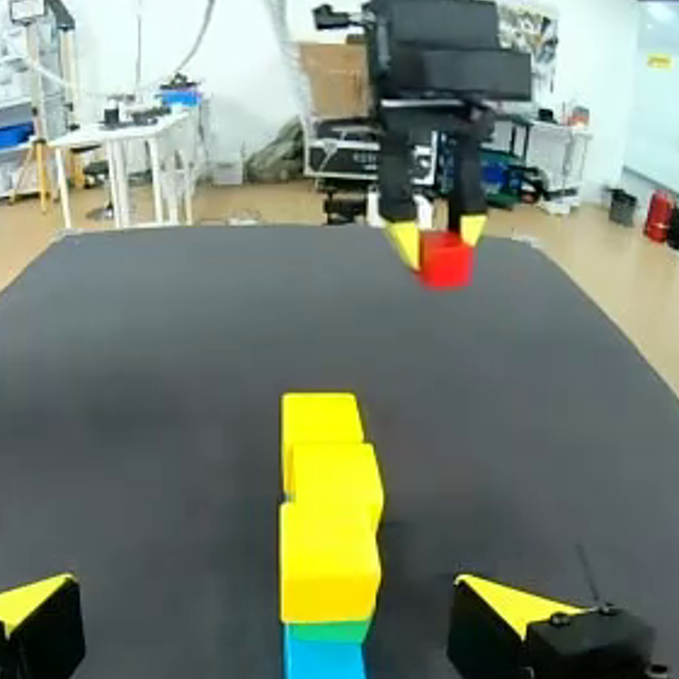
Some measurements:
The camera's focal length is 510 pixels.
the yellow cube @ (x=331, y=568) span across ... 3.0 centimetres
